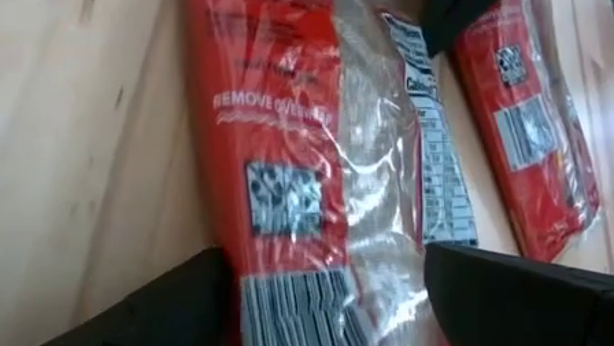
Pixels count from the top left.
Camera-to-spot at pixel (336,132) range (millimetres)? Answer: 115
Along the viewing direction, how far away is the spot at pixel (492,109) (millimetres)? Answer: 199
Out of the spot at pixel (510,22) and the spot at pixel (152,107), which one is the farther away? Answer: spot at pixel (510,22)
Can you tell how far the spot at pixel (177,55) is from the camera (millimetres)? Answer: 105
